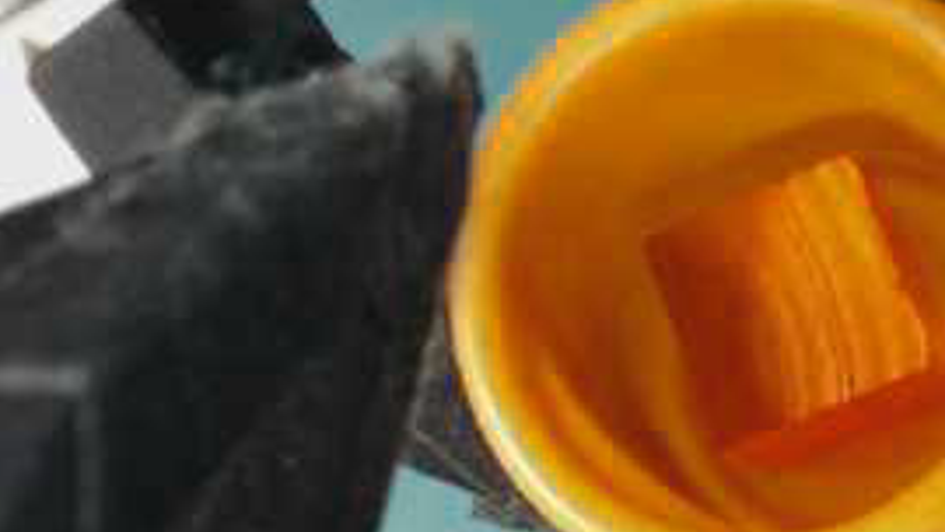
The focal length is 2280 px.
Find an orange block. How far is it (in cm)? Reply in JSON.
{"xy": [789, 309], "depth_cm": 18.3}
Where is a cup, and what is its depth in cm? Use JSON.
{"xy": [540, 197], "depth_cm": 17.3}
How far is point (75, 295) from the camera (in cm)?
10.2
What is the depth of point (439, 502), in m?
0.322
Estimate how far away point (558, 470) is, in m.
0.163
